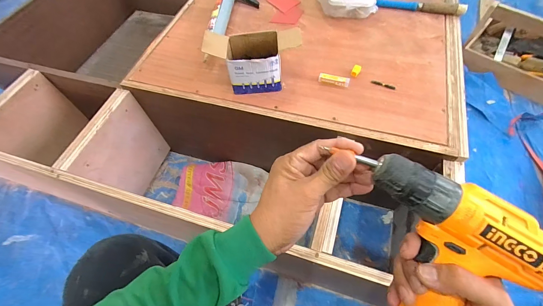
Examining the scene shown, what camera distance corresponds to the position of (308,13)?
820 millimetres

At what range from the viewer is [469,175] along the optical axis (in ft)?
3.010

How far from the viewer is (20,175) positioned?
3.037ft

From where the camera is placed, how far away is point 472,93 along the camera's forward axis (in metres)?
1.025

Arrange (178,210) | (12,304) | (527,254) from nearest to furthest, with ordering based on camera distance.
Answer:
(527,254), (178,210), (12,304)

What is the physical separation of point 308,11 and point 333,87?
0.324 meters

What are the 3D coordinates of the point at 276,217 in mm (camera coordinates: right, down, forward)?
(5, 66, 271)

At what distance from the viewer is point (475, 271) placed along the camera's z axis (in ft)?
0.844

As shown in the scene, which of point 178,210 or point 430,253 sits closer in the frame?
point 430,253

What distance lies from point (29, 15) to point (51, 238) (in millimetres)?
844

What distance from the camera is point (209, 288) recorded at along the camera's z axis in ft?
0.891

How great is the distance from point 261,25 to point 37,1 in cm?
91.5

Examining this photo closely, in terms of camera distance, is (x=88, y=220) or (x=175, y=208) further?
(x=88, y=220)

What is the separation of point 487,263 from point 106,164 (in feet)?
2.542

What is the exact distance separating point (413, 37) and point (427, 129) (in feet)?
1.058

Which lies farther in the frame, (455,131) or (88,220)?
(88,220)

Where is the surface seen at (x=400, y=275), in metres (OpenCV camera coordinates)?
(0.141, 0.134, 0.289)

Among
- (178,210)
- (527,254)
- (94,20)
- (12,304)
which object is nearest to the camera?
(527,254)

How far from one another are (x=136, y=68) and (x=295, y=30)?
1.493 ft

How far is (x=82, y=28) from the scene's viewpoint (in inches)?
48.71

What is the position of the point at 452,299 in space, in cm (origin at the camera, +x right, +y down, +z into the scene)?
(17.6, 14.3, 25.7)

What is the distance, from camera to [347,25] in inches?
30.82

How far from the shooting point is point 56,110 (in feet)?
2.788
